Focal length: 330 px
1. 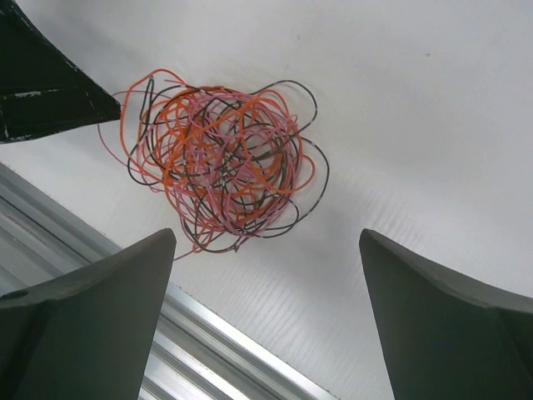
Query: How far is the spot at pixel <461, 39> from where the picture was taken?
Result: about 24.3 centimeters
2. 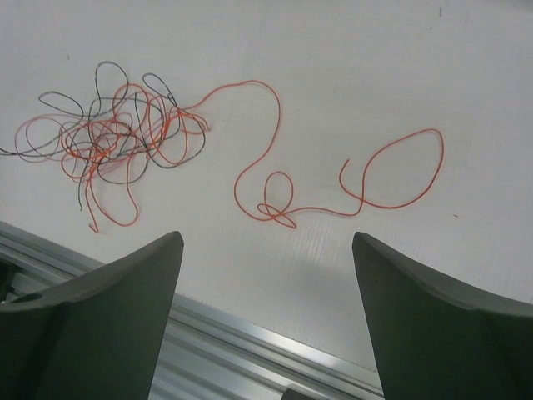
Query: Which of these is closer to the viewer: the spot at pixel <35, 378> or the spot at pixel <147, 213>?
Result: the spot at pixel <35, 378>
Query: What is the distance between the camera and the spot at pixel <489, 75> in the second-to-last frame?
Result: about 23.9 centimeters
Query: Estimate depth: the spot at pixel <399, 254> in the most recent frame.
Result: about 11.1 centimeters
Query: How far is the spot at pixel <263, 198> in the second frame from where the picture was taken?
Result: about 39.3 centimeters
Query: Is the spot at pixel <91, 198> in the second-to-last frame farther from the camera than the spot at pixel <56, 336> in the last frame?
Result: yep
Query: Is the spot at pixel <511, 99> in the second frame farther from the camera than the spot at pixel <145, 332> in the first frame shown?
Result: yep
